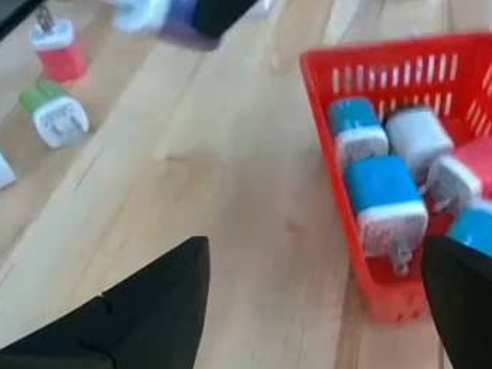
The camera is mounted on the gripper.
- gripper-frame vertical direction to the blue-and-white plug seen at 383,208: down
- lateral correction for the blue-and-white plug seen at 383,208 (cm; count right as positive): +4
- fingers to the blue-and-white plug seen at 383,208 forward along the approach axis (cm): 10
